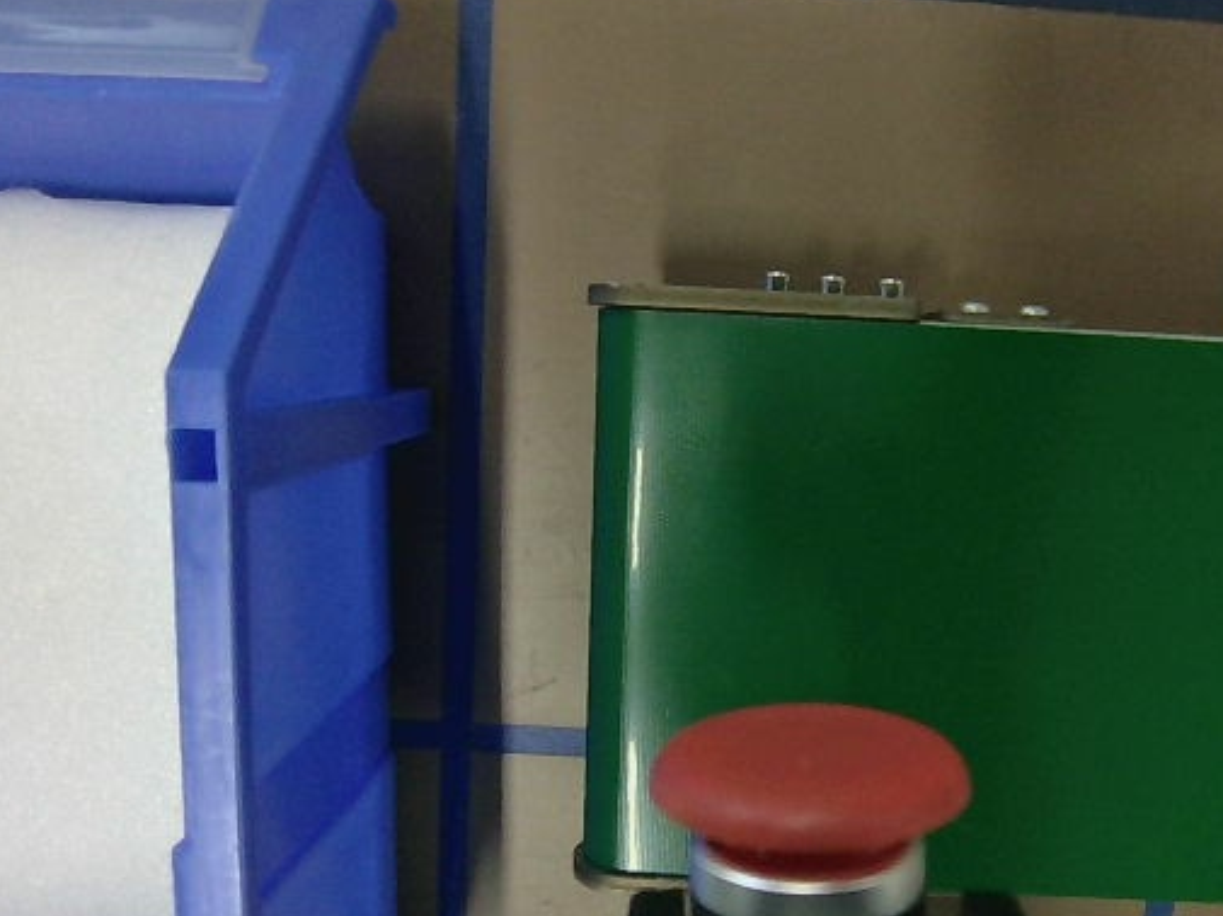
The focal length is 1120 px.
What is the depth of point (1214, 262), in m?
0.34
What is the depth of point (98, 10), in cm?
27.6
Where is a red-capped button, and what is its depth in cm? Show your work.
Location: (785, 783)
Opposite edges: (652, 797), (966, 772)
Span in pixels = sqrt((966 - 652)^2 + (797 - 772)^2) = 315 px
Actual span: about 4.1 cm
Depth = focal length * actual span / span in pixels = 1120 * 4.1 / 315 = 14.6 cm
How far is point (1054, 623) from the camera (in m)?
0.29
